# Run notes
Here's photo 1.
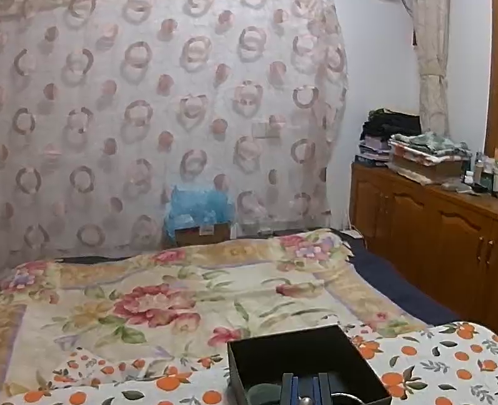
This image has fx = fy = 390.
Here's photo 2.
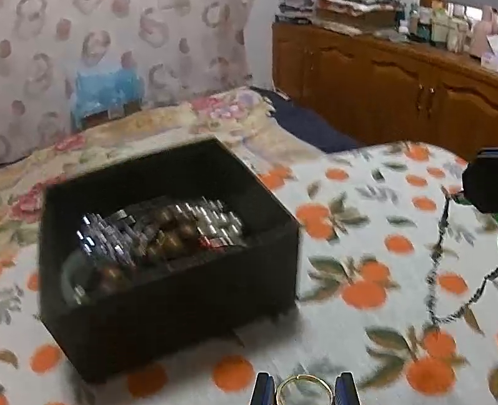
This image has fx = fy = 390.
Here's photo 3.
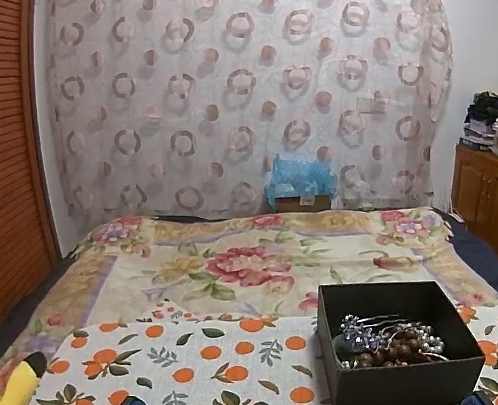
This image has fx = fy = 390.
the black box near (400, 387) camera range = 0.8 ft
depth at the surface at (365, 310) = 1.2 ft
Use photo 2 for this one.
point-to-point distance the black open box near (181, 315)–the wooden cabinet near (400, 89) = 5.0 ft
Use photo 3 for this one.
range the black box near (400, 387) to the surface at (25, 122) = 4.2 ft
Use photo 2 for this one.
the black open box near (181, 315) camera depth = 0.6 ft
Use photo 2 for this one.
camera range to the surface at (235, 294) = 0.6 ft
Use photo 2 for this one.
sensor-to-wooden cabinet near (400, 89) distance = 4.8 ft
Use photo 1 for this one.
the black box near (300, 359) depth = 1.3 ft
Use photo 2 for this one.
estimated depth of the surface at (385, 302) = 0.7 ft
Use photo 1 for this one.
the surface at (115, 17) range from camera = 6.1 ft
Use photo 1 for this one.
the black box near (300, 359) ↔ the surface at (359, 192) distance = 6.9 ft
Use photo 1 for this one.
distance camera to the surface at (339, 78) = 7.3 ft
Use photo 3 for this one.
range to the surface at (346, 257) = 4.0 ft
